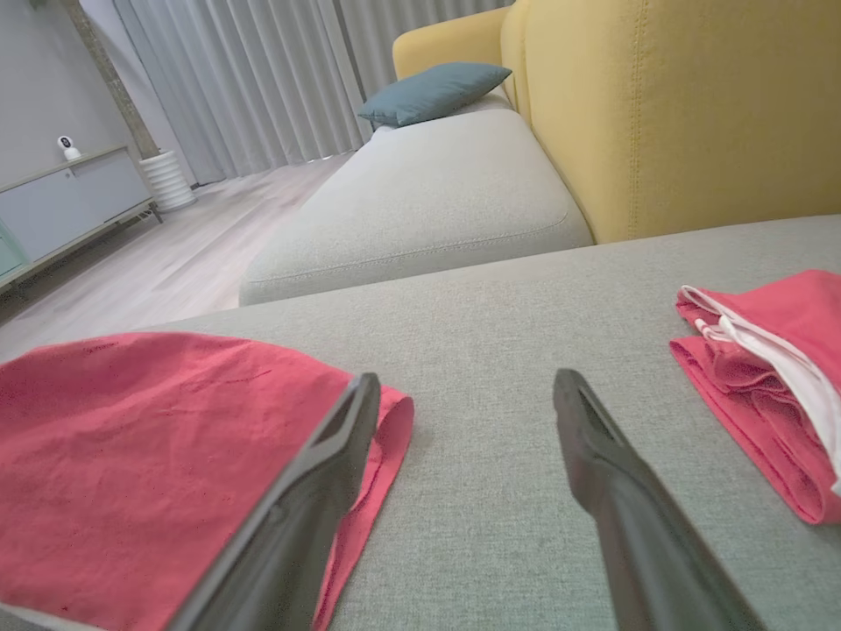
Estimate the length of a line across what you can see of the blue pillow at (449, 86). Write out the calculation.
Real span ≈ 53.9 cm
Edges: (369, 119), (499, 66)
Span in the image = √((499 − 369)² + (119 − 66)²) = 140 px
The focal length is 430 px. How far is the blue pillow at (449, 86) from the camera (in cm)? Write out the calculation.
Distance = focal length × real span / span in the image = 430 × 53.9 / 140 = 165.6 cm
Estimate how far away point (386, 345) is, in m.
0.33
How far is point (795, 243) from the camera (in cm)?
35.8
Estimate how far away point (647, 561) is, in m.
0.06
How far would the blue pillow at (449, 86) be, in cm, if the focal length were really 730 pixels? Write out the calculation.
Distance = focal length × real span / span in the image = 730 × 53.9 / 140 = 281.1 cm
